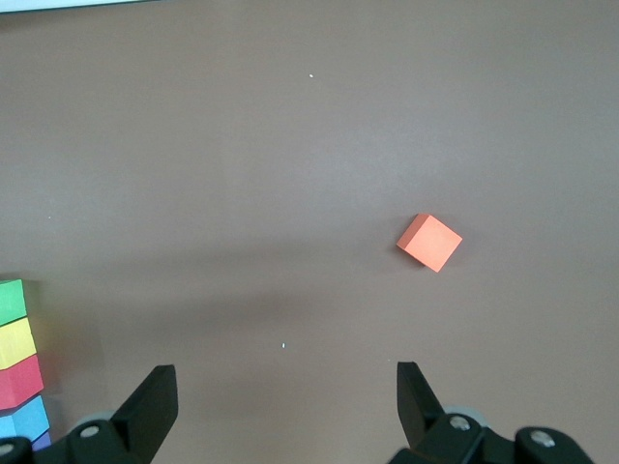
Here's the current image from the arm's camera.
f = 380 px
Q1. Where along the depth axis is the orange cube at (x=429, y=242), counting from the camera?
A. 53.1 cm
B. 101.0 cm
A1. A. 53.1 cm

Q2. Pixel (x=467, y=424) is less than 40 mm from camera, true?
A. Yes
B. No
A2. B. No

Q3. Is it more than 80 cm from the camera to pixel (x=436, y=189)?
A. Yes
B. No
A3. B. No

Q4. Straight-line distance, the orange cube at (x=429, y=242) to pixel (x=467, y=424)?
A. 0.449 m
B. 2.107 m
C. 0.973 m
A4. A. 0.449 m

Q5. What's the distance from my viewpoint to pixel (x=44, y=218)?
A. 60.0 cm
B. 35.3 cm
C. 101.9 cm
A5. A. 60.0 cm

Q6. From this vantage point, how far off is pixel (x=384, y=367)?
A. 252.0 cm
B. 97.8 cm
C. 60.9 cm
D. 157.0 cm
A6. C. 60.9 cm

